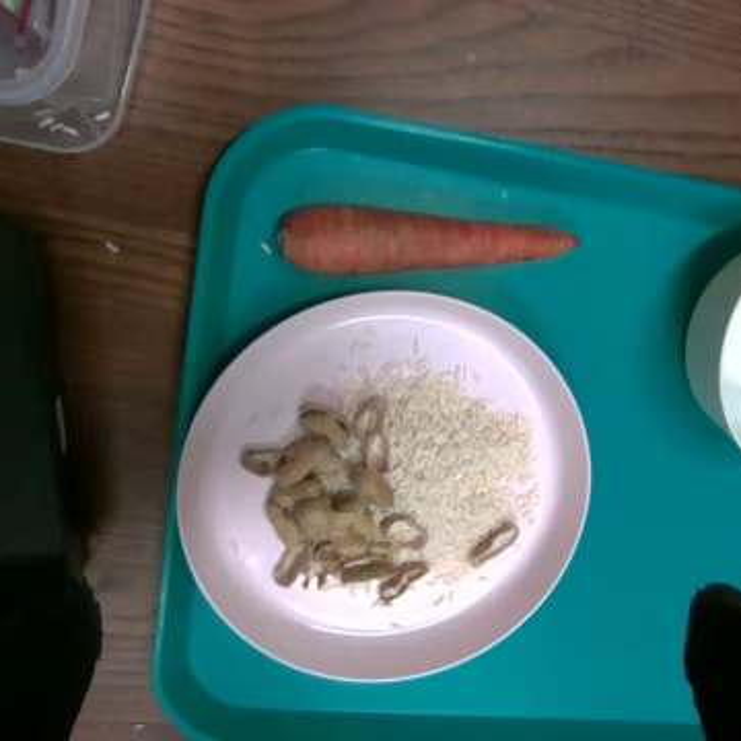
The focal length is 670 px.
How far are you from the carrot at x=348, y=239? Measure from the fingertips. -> The carrot at x=348, y=239 is 191 millimeters away.
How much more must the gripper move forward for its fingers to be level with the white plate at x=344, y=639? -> 164 millimeters in the pointing direction.
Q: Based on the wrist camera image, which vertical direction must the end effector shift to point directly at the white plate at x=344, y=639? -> Down, in the image.
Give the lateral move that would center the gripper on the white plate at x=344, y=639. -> 24 millimeters left or so.
